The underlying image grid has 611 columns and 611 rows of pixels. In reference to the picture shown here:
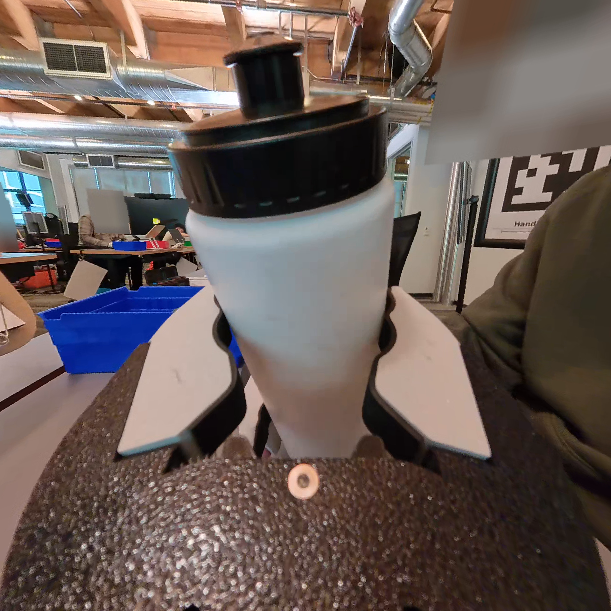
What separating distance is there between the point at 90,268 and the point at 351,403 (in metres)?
3.707

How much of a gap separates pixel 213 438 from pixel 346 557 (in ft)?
0.135

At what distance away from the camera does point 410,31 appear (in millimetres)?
2283

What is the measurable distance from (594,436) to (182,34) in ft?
16.902

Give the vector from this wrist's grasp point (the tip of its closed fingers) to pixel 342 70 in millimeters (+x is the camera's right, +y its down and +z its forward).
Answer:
(447, -2844, 2975)

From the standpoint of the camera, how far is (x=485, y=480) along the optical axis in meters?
0.053

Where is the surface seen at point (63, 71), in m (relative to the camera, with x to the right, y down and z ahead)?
(-2.608, -2.522, 2.766)

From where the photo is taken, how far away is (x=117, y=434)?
6.1 cm

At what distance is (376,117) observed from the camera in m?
0.064

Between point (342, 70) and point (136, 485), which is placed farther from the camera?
point (342, 70)

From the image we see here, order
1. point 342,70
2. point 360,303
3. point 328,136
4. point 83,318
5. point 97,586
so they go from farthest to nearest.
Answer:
point 342,70 > point 83,318 > point 360,303 > point 328,136 > point 97,586

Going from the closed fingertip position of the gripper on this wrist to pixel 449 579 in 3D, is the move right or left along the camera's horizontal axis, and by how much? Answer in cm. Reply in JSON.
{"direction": "right", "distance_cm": 2.2}

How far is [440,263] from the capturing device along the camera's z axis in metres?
3.891

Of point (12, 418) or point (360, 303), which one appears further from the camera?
point (12, 418)

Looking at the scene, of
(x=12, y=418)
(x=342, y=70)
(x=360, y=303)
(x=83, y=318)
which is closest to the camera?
(x=360, y=303)

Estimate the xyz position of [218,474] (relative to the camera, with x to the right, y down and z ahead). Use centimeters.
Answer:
(-1.7, 3.3, 5.0)

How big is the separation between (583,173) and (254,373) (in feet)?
2.580

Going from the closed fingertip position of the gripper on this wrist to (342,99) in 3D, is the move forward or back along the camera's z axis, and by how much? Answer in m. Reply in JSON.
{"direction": "back", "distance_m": 0.079}

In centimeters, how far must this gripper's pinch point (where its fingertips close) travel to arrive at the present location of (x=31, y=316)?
39.7

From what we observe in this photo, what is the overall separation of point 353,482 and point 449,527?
0.054 ft

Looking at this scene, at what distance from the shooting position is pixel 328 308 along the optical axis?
0.081 meters

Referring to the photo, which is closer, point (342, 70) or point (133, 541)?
point (133, 541)

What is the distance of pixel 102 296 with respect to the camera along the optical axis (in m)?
0.490

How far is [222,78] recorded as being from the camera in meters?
3.055

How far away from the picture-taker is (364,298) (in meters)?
0.086

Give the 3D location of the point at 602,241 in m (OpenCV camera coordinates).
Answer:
(0.316, -0.069, 0.273)

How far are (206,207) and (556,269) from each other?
40.5cm
